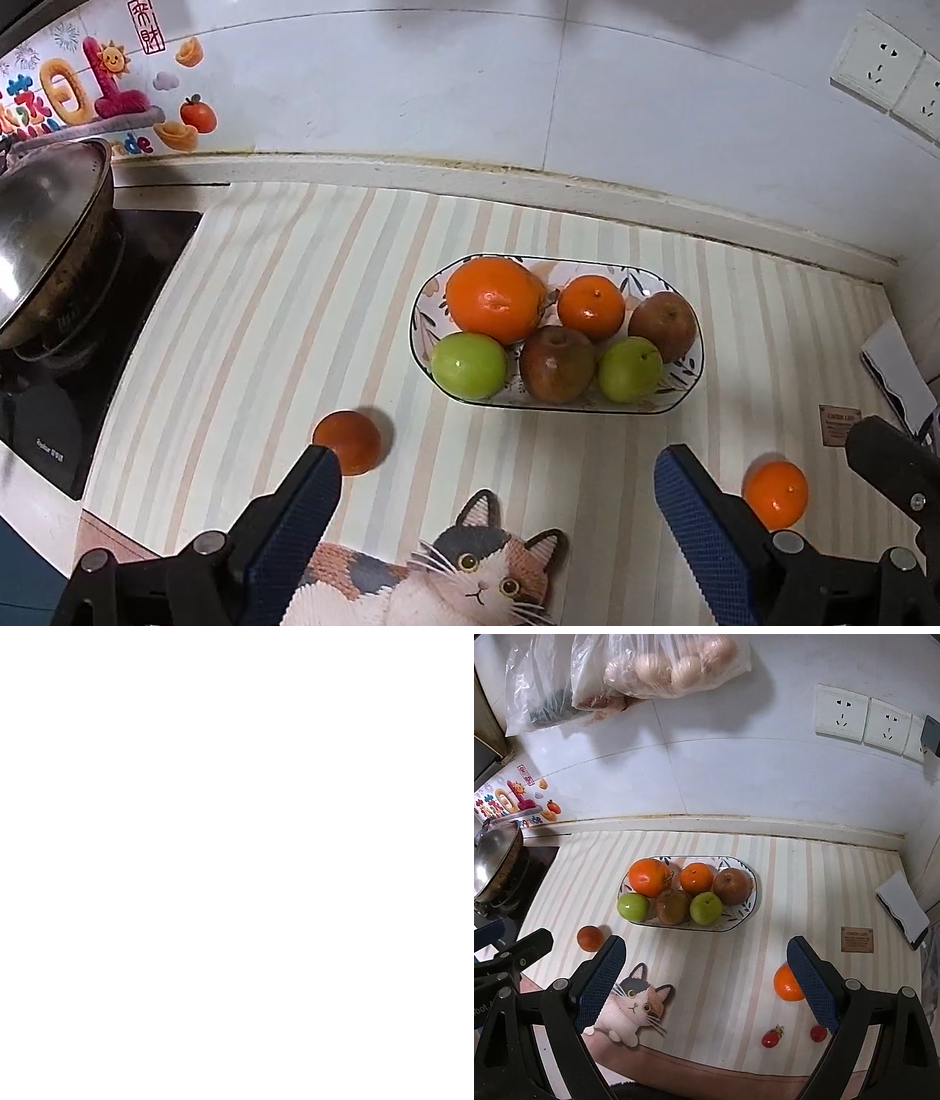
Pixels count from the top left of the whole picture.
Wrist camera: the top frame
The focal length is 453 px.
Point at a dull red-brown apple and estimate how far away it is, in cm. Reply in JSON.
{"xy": [662, 325], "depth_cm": 36.5}
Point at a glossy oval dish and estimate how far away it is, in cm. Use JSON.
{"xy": [685, 392], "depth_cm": 37.4}
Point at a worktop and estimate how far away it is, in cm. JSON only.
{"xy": [285, 296], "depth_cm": 44.0}
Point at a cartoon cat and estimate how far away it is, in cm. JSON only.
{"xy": [448, 591], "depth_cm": 30.9}
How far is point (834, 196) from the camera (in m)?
0.411
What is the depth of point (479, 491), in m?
0.353
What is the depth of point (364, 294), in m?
0.445
